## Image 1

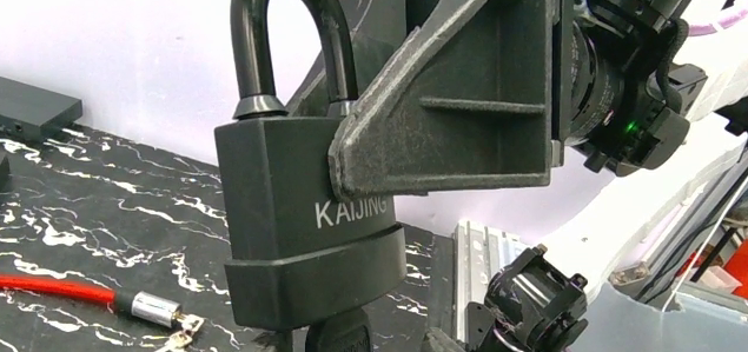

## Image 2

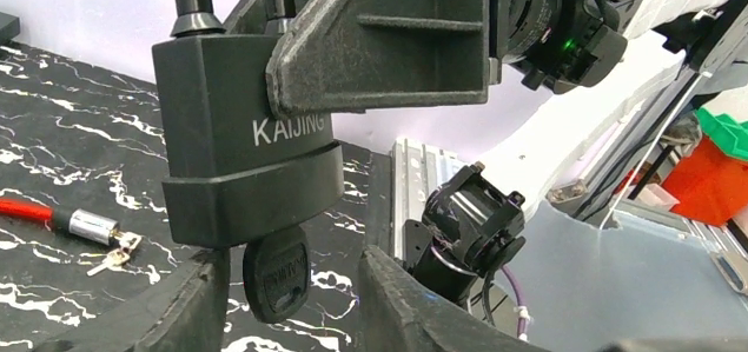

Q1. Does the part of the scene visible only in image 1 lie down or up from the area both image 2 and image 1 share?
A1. up

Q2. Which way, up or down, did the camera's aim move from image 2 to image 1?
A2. up

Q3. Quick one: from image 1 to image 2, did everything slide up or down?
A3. up

